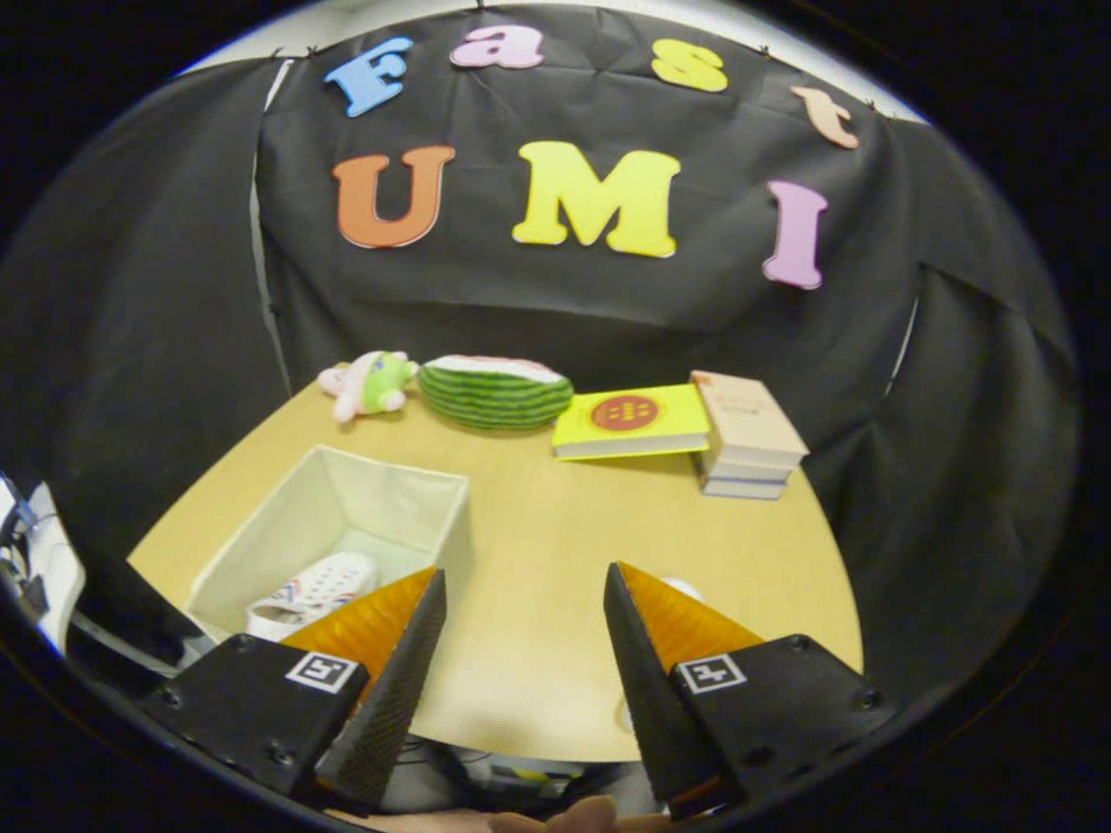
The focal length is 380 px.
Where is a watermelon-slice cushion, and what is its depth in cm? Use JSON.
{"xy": [493, 393], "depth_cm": 63.6}
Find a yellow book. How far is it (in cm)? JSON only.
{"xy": [631, 422], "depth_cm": 63.3}
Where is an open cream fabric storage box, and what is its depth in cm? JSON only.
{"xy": [424, 482], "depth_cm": 36.1}
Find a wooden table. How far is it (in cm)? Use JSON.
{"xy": [586, 548], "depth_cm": 48.6}
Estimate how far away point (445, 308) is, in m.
0.82
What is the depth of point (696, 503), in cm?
56.5
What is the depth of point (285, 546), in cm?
33.6
